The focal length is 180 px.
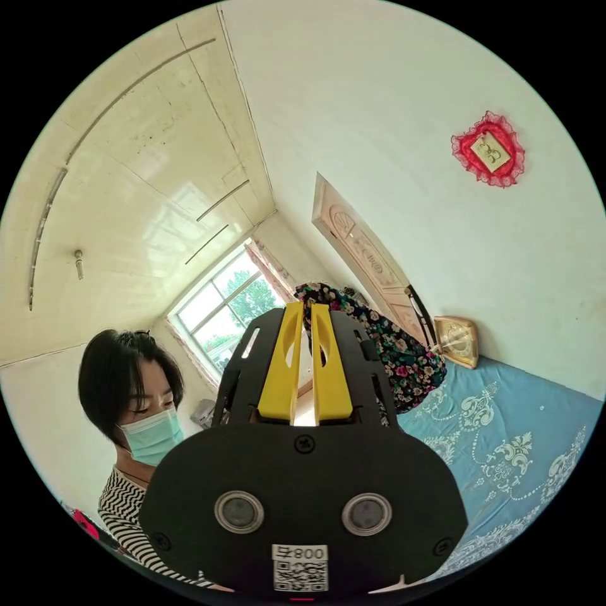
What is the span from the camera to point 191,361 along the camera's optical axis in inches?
122.75

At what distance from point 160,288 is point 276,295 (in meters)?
2.149

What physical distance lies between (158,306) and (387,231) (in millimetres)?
3929

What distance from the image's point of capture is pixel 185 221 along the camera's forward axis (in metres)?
1.753

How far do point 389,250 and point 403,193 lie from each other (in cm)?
50.6

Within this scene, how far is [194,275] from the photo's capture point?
3.015 metres

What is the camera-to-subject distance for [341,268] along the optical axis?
238.1cm

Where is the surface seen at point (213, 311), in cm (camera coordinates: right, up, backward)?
(-188.8, -3.9, -336.6)

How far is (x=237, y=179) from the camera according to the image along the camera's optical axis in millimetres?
1739

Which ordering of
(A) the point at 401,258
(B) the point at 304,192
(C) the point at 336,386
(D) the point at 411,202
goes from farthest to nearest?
(B) the point at 304,192 → (A) the point at 401,258 → (D) the point at 411,202 → (C) the point at 336,386

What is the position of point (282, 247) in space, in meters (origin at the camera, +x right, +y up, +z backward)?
(-0.412, 1.123, -3.083)

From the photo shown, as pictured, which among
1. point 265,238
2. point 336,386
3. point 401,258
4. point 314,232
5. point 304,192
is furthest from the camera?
point 265,238

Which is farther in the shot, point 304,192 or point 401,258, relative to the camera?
point 304,192

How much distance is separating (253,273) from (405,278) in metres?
2.811

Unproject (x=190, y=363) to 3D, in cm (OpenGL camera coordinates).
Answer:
(-237.5, -110.6, -313.9)

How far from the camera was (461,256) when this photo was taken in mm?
585

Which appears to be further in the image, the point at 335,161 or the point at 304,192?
the point at 304,192

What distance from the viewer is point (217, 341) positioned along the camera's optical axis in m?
3.393

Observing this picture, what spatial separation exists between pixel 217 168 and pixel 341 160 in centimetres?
140.3

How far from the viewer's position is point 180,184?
124.4 cm

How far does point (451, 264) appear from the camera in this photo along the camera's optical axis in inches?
26.51

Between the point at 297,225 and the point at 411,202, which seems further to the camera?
the point at 297,225

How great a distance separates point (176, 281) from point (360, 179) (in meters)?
3.247
